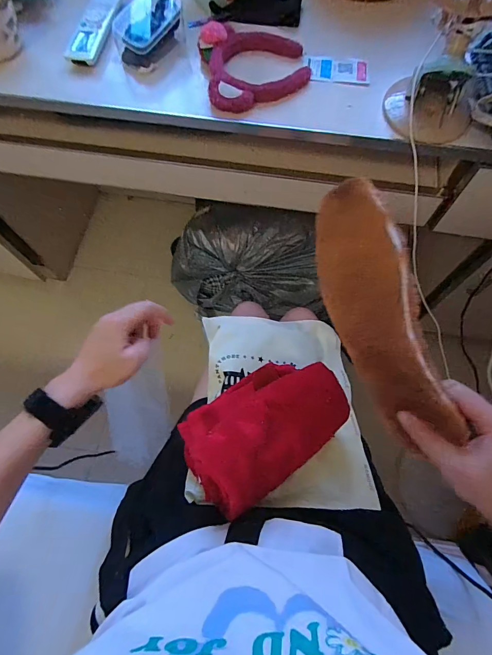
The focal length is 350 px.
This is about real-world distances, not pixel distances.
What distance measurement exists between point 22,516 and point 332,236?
1.642 feet

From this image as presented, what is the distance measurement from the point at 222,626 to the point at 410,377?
235 millimetres

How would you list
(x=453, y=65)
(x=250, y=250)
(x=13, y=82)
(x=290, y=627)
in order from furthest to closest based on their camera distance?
(x=250, y=250) → (x=13, y=82) → (x=453, y=65) → (x=290, y=627)

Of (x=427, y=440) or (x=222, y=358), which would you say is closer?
(x=427, y=440)

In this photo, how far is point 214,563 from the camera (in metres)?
0.31

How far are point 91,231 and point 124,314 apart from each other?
1037 millimetres

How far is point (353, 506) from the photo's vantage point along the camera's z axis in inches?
16.32

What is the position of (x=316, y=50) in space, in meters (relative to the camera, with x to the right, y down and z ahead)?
(0.122, -0.482, 0.617)

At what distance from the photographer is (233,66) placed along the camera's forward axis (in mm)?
581

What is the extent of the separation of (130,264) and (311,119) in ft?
3.12

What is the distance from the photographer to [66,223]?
4.018 feet

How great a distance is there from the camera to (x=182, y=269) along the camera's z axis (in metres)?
1.11

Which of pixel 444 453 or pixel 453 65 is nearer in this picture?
pixel 444 453

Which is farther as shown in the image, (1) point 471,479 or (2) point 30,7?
(2) point 30,7

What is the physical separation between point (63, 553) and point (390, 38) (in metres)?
0.93

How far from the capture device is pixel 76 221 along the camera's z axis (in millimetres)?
1247

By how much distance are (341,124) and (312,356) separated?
36.9 cm

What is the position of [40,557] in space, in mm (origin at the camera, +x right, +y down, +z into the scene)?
(-261, 293, 448)

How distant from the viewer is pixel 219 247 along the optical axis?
1.00 m

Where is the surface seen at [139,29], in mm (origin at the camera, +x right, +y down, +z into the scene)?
(-169, -474, 570)

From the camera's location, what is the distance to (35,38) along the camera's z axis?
61.7cm

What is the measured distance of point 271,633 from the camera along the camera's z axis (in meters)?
0.23

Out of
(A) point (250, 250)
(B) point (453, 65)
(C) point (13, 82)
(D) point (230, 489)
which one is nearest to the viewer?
(D) point (230, 489)
